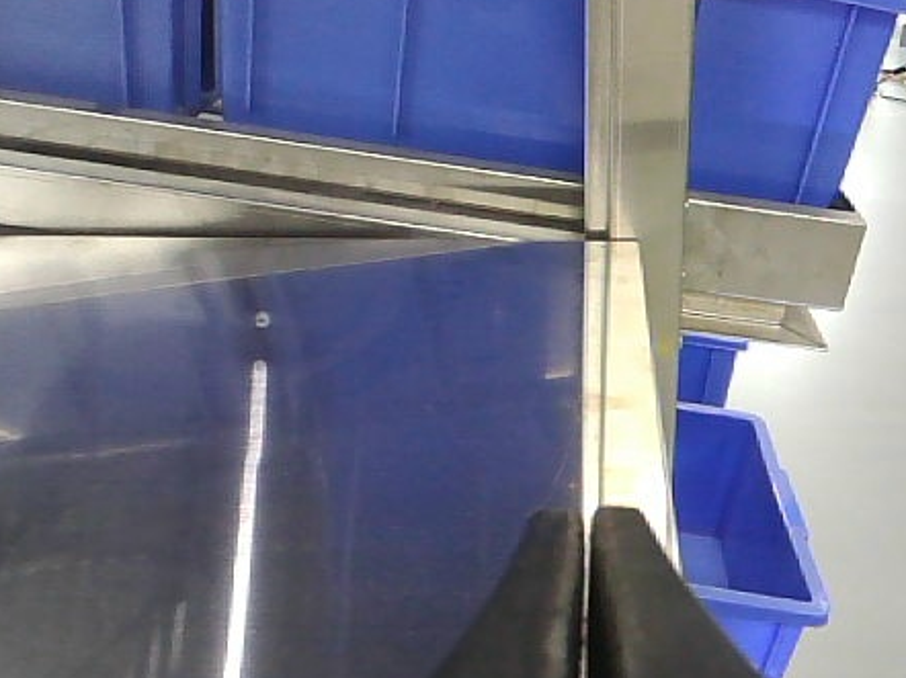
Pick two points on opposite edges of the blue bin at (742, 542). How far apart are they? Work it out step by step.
Actual span: about 32.8 cm
Edges: (701, 407), (783, 675)
Apparent span = sqrt((783 - 701)^2 + (675 - 407)^2) = 280 px
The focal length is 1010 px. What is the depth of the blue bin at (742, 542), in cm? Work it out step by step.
Distance = focal length * actual span / apparent span = 1010 * 32.8 / 280 = 118.3 cm
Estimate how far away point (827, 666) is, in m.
1.342
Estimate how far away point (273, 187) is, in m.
0.660
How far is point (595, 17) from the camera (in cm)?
58.1
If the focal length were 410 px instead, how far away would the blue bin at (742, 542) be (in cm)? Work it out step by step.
Distance = focal length * actual span / apparent span = 410 * 32.8 / 280 = 48.0 cm
